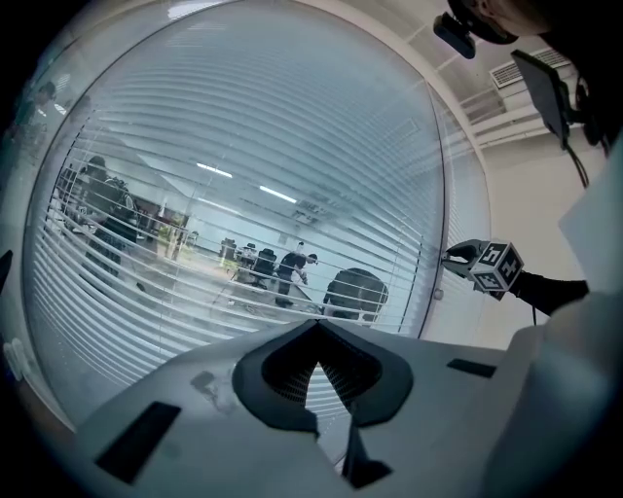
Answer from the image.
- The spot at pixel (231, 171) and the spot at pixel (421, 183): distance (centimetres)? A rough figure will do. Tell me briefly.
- From the spot at pixel (231, 171) to the spot at pixel (421, 183) it is 40 centimetres.
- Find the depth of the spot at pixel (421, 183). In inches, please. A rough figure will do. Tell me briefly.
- The spot at pixel (421, 183) appears at a camera distance of 12 inches.
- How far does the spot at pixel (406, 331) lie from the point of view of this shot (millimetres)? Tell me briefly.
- The camera sees the spot at pixel (406, 331) at a depth of 277 millimetres.
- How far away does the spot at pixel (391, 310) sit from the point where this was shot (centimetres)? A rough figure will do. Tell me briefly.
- Seen from the camera, the spot at pixel (391, 310) lies at a depth of 26 centimetres.
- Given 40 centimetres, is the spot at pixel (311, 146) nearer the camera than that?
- yes
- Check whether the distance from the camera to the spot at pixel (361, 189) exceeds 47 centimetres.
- no
